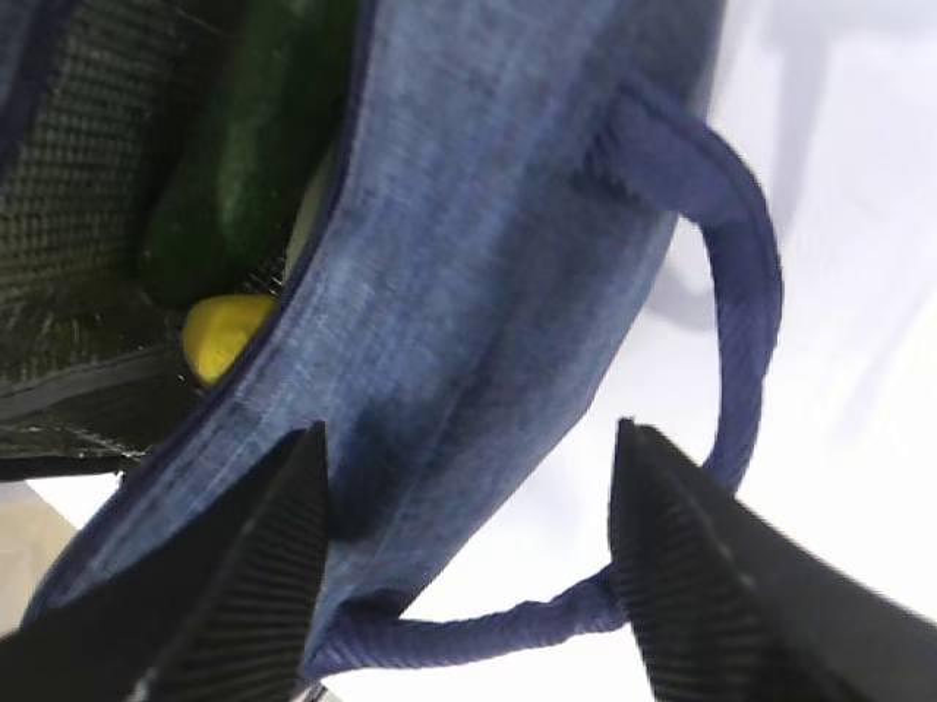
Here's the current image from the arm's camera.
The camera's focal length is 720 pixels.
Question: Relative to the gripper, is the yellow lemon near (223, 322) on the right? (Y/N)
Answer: N

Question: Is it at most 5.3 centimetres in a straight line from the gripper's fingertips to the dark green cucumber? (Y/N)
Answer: N

